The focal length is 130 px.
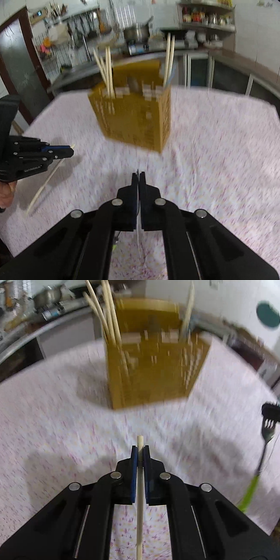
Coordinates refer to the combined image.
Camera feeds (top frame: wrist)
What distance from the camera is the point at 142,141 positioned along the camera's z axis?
0.908 feet

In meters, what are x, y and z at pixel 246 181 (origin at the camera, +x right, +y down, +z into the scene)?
(0.216, 0.083, 0.193)

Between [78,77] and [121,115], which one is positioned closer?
[121,115]

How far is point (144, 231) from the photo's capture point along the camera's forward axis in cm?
17.9

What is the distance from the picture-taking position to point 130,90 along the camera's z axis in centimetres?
27.8

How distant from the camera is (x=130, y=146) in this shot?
0.305m

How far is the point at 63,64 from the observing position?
3.631 feet

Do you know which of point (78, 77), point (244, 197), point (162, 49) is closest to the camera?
point (244, 197)

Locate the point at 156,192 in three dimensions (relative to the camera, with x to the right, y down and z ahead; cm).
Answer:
(1.3, 3.9, 9.4)

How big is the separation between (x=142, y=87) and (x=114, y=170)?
0.183 m

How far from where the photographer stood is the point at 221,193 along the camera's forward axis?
19.5cm

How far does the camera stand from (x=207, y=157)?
25.2 cm

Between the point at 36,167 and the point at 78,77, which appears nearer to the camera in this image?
the point at 36,167

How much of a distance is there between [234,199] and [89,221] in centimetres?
24.2

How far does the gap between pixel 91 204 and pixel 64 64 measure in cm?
156.5

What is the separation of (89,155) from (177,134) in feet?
0.713

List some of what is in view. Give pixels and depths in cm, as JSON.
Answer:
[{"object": "yellow slotted utensil holder", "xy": [135, 121], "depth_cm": 24.1}]

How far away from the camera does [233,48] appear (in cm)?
107.6
